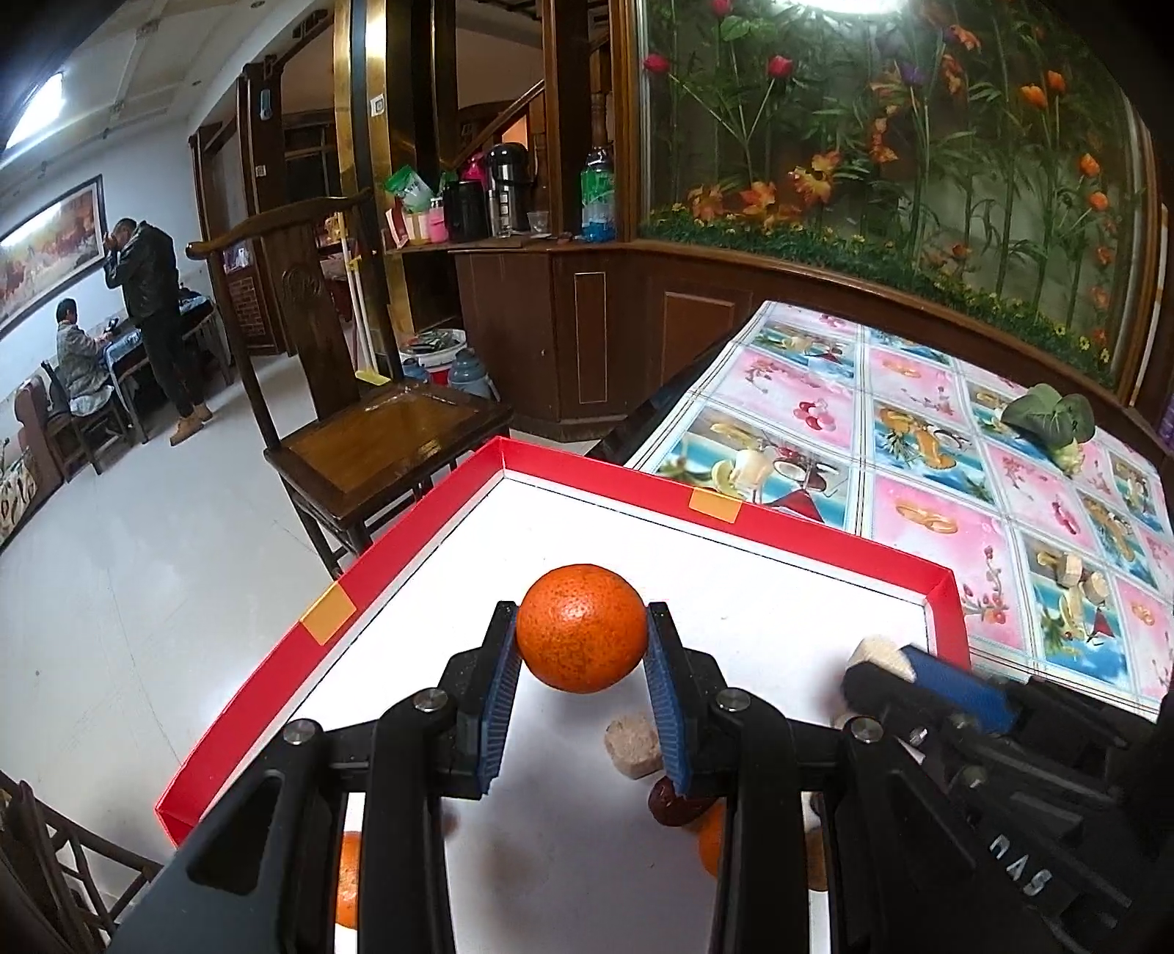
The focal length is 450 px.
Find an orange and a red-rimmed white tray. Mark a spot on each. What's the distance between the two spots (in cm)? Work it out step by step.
Orange: pixel (580, 630), depth ~ 9.9 cm
Red-rimmed white tray: pixel (780, 594), depth ~ 19.8 cm
Difference across the image ~ 9.7 cm
Depth difference = 19.8 - 9.9 = 9.9 cm
Total distance = sqrt(difference across the image**2 + depth difference**2) = sqrt(9.7**2 + 9.9**2) = 13.9 cm
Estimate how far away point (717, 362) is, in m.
0.409
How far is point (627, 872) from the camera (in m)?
0.107
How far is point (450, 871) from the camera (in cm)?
10.6
